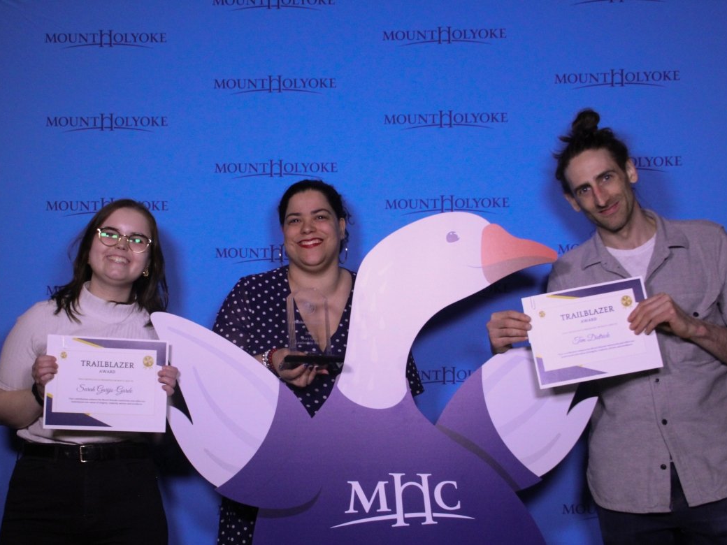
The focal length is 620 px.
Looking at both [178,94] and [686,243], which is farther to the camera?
[178,94]

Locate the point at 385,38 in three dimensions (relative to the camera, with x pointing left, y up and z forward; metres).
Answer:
(-0.07, 0.77, 2.06)

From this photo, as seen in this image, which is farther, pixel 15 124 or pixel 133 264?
pixel 15 124

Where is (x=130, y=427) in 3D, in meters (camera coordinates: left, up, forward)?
(0.53, -0.35, 1.43)

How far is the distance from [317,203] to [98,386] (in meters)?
0.71

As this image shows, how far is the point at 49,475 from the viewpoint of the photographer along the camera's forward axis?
57.6 inches

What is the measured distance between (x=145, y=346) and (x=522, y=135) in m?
1.33

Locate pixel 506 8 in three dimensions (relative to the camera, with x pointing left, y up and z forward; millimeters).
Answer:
(-472, 872, 2053)

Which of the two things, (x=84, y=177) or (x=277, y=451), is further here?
(x=84, y=177)

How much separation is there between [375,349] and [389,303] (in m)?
0.11

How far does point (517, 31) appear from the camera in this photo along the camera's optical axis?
80.6 inches

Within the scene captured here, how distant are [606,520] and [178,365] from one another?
109 cm

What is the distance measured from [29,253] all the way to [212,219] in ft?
1.96

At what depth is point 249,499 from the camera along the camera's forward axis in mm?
1422

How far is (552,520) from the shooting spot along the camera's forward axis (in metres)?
1.93

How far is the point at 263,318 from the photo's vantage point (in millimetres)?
1626

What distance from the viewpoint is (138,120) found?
2.04 meters

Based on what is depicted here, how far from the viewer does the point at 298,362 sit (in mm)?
1447

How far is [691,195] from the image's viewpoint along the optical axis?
2003mm

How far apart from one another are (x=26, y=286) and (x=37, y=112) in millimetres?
566

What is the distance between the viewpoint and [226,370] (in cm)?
145
